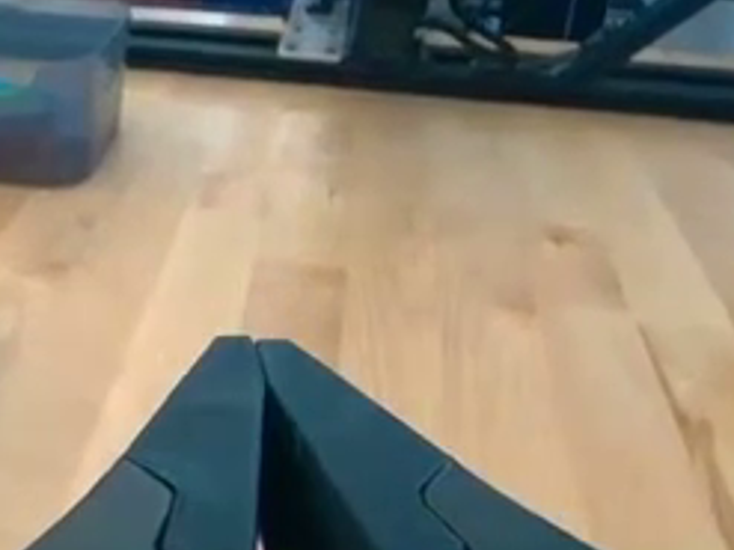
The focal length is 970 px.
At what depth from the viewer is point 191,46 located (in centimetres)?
76.1

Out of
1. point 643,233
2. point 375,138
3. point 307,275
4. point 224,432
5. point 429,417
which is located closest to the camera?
point 224,432

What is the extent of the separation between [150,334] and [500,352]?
0.16 metres

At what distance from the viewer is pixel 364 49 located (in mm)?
752

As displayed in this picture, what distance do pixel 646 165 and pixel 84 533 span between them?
65.5 cm

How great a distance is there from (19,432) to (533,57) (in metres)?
0.56

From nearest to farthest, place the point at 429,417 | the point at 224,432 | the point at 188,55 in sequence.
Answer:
the point at 224,432 < the point at 429,417 < the point at 188,55

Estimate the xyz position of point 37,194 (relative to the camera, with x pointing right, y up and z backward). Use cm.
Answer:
(-19.5, 4.7, -54.6)

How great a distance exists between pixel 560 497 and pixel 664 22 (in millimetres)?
469

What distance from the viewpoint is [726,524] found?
0.39 metres

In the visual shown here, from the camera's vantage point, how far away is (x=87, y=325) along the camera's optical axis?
439 mm

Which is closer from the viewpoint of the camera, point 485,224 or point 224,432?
point 224,432

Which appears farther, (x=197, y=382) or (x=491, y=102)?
(x=491, y=102)

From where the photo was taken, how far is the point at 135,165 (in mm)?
598

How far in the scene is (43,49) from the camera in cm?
66.2

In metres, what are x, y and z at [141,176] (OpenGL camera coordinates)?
(-0.140, 0.061, -0.582)

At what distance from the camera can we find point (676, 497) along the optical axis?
1.299 feet

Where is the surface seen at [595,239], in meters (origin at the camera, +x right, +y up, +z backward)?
(0.123, 0.021, -0.576)

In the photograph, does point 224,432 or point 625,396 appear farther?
point 625,396

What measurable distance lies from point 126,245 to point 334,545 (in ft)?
1.48

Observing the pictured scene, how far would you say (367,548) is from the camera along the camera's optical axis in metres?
0.07

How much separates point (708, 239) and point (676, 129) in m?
0.18

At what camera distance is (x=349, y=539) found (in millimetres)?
70
